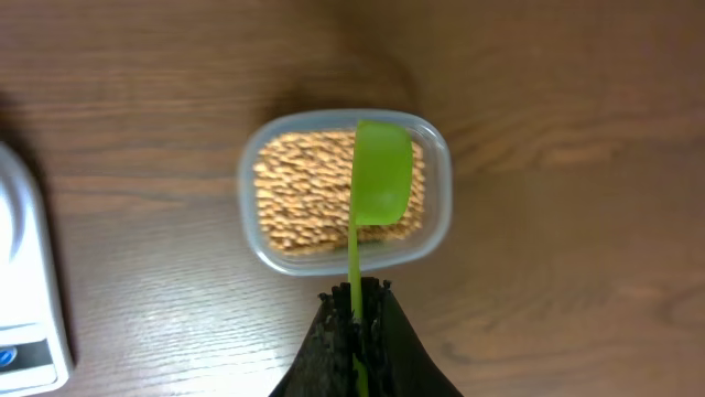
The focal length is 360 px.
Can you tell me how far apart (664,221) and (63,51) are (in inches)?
25.99

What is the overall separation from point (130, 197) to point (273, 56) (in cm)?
17.0

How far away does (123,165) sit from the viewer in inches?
11.50

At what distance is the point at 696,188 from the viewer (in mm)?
455

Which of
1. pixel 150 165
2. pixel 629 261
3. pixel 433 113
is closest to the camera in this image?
pixel 150 165

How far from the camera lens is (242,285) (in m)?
0.327

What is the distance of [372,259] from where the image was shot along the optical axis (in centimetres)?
27.8

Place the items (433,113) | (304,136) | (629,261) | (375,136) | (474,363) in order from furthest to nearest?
1. (629,261)
2. (474,363)
3. (433,113)
4. (304,136)
5. (375,136)

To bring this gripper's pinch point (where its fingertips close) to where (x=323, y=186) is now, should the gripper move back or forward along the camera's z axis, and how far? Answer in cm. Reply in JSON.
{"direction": "forward", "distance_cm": 18.8}

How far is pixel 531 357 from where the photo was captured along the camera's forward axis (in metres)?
0.419

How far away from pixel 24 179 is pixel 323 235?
0.224 meters

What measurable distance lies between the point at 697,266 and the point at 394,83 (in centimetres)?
48.1

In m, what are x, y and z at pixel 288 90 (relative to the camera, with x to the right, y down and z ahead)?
(-0.054, -0.094, 0.318)

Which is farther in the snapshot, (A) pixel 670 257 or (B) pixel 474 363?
(A) pixel 670 257

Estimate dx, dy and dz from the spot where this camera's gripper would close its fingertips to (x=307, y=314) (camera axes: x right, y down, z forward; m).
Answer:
(-0.040, 0.079, 0.251)

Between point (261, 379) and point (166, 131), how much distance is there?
244 mm

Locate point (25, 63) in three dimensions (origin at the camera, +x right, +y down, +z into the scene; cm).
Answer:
(-24.5, -10.1, 26.9)

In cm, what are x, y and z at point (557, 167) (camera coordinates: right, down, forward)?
(23.4, -3.3, 39.8)

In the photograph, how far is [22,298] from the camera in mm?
265

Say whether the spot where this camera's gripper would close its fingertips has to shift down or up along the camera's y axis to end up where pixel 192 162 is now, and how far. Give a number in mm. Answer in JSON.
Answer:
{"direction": "up", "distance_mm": 64}

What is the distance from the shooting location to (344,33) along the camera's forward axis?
0.325 m

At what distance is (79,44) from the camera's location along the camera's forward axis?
0.905 feet

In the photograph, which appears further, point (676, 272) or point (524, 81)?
point (676, 272)

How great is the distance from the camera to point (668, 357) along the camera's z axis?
1.558 ft

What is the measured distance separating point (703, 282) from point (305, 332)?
0.534m

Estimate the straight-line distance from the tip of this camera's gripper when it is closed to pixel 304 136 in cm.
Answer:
19.2

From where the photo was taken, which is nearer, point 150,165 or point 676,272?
point 150,165
